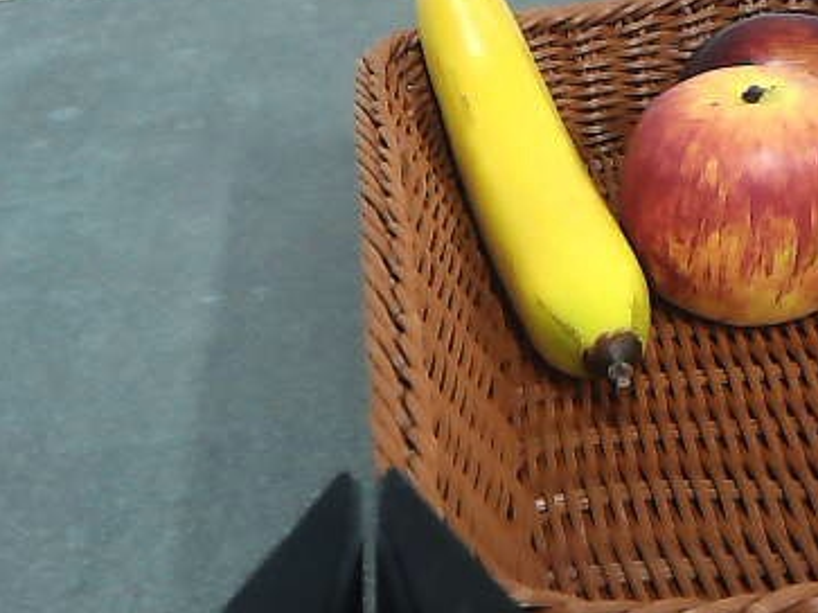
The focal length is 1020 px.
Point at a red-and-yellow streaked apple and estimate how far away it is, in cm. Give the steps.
Location: (747, 181)
Edges: (745, 66), (745, 325)
Size in the image = 325 − 66 = 259 px
Real size ≈ 7.6 cm
Depth = focal length × real size ÷ size in the image = 1020 × 7.6 ÷ 259 = 29.9 cm
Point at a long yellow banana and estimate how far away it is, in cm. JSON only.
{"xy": [566, 264], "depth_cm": 27.6}
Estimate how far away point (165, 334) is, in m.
0.357
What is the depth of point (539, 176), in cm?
31.2
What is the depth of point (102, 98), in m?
0.546
